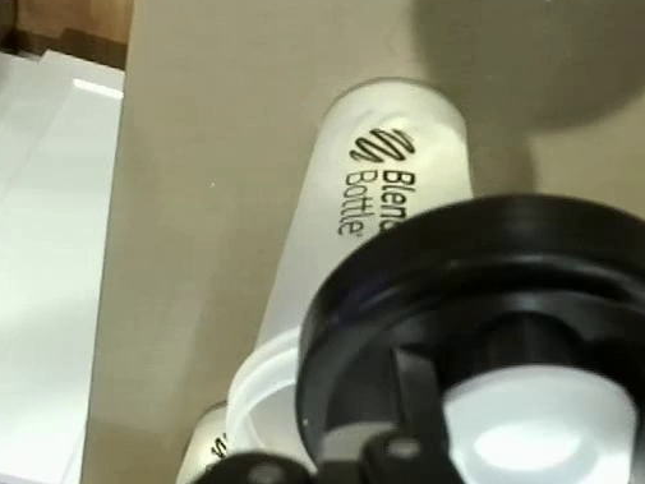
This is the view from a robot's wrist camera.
Looking through the camera, the bottle seen at (379, 161) is about 36.1 centimeters away.
Comparing pixel (492, 155) and pixel (83, 231), the smaller distance from the camera belongs to pixel (492, 155).
The z-distance from the camera to pixel (290, 305) is 30.7 centimeters.
Pixel (252, 128) appears at a camera distance of 44.4 centimeters.
Taking depth into account, pixel (0, 236) and the bottle seen at (379, 161) are 83.3 centimeters apart.
Along the camera's viewing axis, pixel (547, 362) is 15.7 centimeters out.
As far as I can tell, pixel (0, 236) is 109.6 centimeters from the camera.
The scene depth at pixel (305, 134) is 44.2 centimeters.
